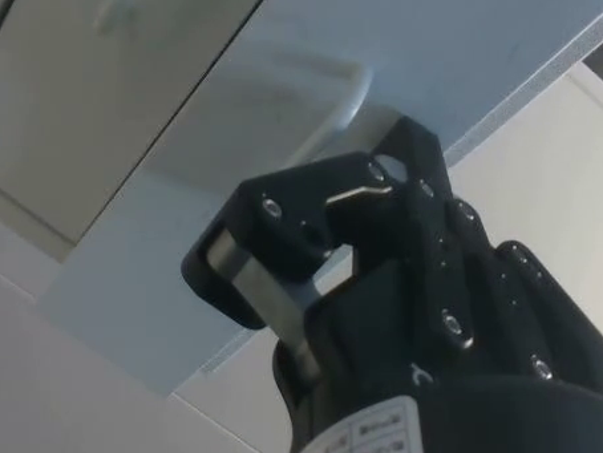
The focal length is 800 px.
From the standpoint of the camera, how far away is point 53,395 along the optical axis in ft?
4.339

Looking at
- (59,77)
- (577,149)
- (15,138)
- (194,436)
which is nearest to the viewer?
(59,77)

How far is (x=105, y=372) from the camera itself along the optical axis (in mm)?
1313

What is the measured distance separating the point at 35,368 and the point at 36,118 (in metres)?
1.043

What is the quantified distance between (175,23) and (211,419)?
1.111 metres

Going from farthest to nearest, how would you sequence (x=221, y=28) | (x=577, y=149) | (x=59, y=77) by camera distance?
(x=577, y=149)
(x=59, y=77)
(x=221, y=28)

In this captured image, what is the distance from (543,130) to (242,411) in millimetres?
656

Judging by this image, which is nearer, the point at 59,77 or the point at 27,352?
the point at 59,77

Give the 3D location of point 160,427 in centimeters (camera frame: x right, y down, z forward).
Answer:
(-23.8, 33.7, 134.4)

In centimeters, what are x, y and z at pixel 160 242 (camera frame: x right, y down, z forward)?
(-5.7, 0.6, 32.4)

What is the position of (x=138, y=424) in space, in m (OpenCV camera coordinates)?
(-0.273, 0.332, 1.341)

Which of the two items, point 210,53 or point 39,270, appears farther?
point 39,270

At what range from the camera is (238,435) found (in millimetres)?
1349

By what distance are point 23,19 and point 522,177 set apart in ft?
3.373

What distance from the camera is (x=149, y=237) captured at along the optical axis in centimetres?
32.4

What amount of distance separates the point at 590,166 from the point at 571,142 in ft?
0.162

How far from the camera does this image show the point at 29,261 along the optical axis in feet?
4.123

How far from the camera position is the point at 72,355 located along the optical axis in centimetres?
130.4

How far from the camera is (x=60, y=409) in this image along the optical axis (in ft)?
4.365

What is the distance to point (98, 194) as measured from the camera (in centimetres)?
37.0

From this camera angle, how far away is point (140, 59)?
322 mm

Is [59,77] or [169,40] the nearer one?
[169,40]

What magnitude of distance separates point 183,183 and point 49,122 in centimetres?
8.6
